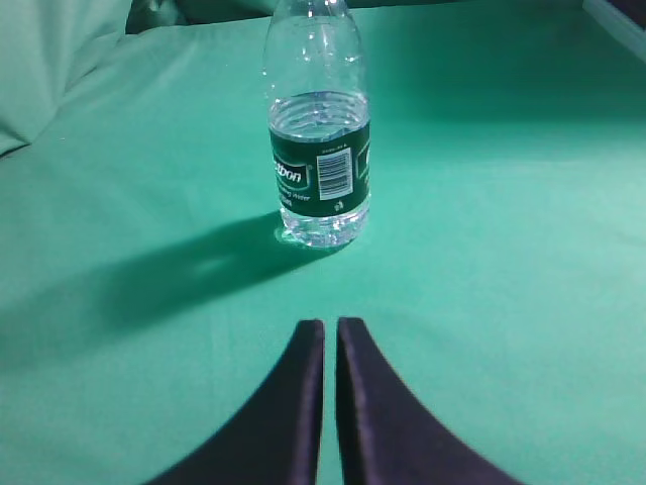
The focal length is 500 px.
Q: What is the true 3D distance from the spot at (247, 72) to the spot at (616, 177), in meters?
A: around 0.385 m
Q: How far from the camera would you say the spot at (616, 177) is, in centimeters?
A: around 36.6 cm
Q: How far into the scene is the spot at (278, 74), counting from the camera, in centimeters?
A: around 26.9 cm
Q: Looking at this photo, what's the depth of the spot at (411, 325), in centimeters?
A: around 27.9 cm
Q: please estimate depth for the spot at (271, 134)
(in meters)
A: around 0.289 m
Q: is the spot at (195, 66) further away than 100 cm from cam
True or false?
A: false
